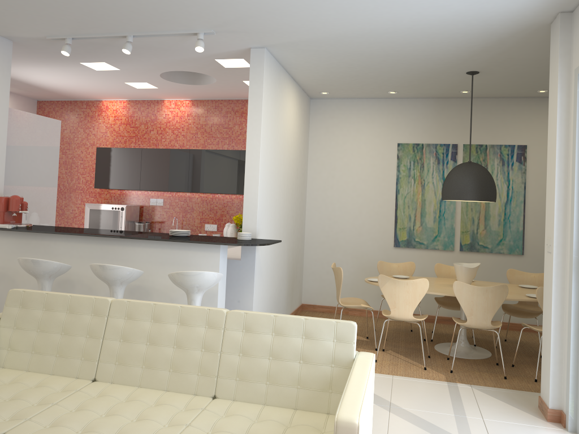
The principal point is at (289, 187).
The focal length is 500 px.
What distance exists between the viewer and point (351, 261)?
735 centimetres

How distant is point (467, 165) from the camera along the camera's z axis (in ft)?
18.5

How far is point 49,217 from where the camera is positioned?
6.28 metres

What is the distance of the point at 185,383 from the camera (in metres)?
2.94

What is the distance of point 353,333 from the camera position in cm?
283

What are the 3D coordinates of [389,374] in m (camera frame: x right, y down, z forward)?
(0.95, 1.79, 4.78)

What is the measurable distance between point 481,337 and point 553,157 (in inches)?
126

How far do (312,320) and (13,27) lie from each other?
421 cm

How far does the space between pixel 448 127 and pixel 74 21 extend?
4.97 metres

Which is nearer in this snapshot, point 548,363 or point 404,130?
point 548,363

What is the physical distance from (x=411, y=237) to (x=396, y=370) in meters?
2.58

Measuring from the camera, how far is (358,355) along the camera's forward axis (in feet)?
9.28

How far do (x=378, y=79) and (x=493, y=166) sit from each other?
6.90ft

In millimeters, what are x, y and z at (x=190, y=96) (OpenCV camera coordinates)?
(-1563, -1427, 7885)

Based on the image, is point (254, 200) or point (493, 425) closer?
point (493, 425)

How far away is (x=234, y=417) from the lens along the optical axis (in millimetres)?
2635

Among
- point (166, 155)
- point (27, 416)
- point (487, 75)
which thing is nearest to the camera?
point (27, 416)

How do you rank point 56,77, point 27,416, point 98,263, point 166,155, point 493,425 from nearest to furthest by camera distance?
point 27,416, point 493,425, point 98,263, point 56,77, point 166,155

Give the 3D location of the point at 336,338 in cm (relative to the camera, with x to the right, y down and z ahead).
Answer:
(27, 86, 285)

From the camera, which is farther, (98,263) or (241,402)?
(98,263)

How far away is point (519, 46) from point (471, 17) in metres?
0.95

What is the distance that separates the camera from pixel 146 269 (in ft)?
15.4

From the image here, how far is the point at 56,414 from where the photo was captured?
2.59 meters
